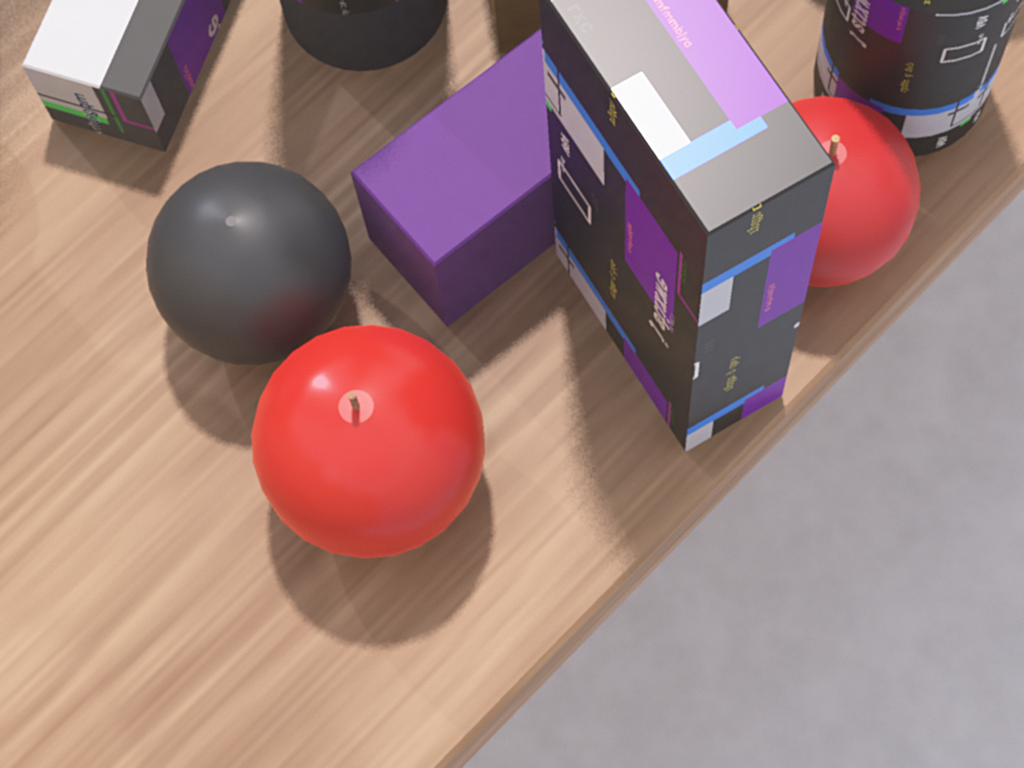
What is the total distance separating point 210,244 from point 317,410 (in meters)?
0.066

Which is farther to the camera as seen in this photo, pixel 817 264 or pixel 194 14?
pixel 194 14

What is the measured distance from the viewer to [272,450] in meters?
0.620

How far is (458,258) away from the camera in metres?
0.650

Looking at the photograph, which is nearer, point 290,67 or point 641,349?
point 641,349

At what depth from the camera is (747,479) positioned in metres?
1.605

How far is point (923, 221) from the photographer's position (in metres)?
0.696

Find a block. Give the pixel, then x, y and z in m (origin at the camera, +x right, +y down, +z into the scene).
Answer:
(466, 187), at (-0.014, -0.063, 0.649)

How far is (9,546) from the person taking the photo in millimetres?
673

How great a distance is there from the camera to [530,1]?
2.279 ft

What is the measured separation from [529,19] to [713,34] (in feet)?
0.624

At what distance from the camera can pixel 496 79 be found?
0.662m

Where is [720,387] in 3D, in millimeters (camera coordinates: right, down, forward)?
(64, 1, 628)

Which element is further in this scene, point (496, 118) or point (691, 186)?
point (496, 118)

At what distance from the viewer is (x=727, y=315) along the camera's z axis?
0.570 meters

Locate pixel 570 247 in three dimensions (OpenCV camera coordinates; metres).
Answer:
(0.019, -0.045, 0.670)

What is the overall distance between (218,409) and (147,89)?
110 millimetres

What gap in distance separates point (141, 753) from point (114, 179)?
7.98 inches
